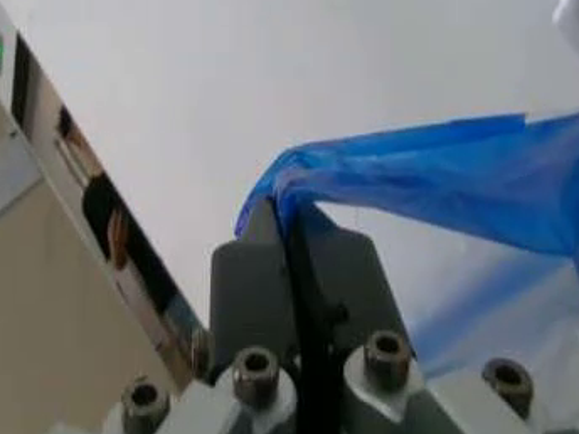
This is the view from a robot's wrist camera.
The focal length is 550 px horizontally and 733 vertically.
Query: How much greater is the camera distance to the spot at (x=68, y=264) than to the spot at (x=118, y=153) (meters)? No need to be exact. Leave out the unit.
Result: 1.3
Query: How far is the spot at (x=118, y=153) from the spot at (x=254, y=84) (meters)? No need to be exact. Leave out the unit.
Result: 0.3
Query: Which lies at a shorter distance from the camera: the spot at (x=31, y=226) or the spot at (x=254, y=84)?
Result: spot at (x=254, y=84)
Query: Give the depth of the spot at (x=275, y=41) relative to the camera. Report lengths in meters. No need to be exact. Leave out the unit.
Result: 0.6
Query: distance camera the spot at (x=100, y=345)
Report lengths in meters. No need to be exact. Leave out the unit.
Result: 2.1
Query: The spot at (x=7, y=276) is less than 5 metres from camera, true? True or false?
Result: True
